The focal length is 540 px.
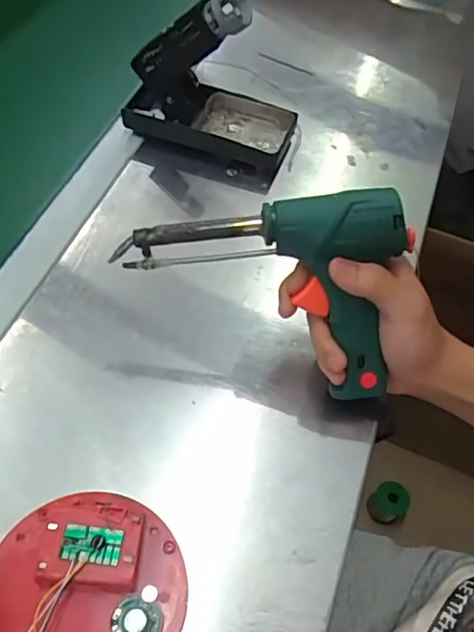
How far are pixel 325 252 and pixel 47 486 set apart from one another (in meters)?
0.243

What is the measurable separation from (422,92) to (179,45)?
77.9cm

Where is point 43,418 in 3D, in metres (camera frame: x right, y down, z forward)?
(-0.141, 0.076, 0.386)

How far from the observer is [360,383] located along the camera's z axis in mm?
384

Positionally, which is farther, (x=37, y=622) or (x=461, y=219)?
(x=461, y=219)

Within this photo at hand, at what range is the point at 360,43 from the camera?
1.058 metres

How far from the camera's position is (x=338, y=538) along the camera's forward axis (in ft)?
1.144

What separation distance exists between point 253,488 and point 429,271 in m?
0.814

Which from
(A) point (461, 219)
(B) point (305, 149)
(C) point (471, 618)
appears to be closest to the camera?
(C) point (471, 618)

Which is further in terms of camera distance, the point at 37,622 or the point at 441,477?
the point at 441,477

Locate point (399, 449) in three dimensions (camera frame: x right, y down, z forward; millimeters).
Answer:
(366, 302, 1180)

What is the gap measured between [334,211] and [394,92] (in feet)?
3.076

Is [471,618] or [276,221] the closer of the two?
[276,221]

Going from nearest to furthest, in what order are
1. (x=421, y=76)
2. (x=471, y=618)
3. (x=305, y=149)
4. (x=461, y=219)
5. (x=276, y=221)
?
(x=276, y=221) → (x=471, y=618) → (x=305, y=149) → (x=421, y=76) → (x=461, y=219)

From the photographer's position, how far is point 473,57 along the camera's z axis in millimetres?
1076

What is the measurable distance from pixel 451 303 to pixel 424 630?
81.4 cm

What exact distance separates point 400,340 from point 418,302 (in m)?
0.028

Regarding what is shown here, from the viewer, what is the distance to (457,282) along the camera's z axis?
1065mm

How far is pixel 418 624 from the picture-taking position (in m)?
0.390

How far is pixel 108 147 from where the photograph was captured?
0.600m

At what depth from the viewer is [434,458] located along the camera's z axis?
1153mm

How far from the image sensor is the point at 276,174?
56.2cm

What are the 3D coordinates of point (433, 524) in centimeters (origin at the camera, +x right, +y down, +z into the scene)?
(44.2, 46.9, 115.9)
